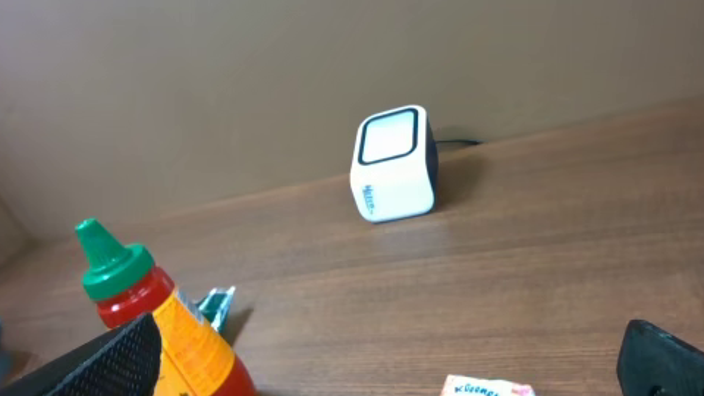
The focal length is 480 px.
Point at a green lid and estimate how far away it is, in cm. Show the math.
Location: (122, 263)
Edge pixels: (83, 221), (126, 286)
Size in pixels = √((126 − 83)² + (286 − 221)²) = 78 px
Real size ≈ 4.6 cm
Depth = focal length × real size ÷ size in pixels = 480 × 4.6 ÷ 78 = 28.3 cm
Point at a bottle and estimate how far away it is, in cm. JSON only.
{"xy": [204, 382], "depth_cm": 30.9}
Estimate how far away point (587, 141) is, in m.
0.55
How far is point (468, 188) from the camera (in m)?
0.54
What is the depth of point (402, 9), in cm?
57.6
